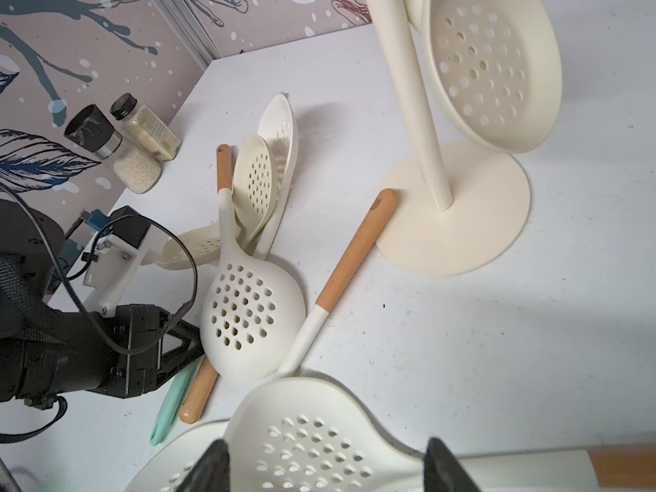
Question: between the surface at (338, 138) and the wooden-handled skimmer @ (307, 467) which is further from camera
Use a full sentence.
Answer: Between the surface at (338, 138) and the wooden-handled skimmer @ (307, 467), the one lying at greater depth is the surface at (338, 138).

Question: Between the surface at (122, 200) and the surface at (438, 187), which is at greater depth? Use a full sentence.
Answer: For the surface at (122, 200) versus the surface at (438, 187), the deeper object is the surface at (122, 200).

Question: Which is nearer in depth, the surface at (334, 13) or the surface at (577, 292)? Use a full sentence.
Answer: In this photo, of the surface at (334, 13) and the surface at (577, 292), the one closer to the camera is the surface at (577, 292).

